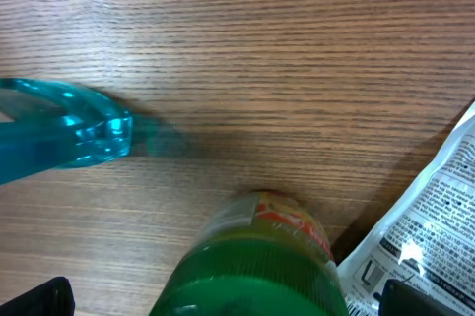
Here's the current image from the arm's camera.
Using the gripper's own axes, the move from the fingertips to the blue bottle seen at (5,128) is 0.07 m left, 0.04 m up and 0.02 m forward.
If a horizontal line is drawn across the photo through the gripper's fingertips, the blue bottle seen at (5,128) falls above it.
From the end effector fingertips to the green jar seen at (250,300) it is 0.01 m.
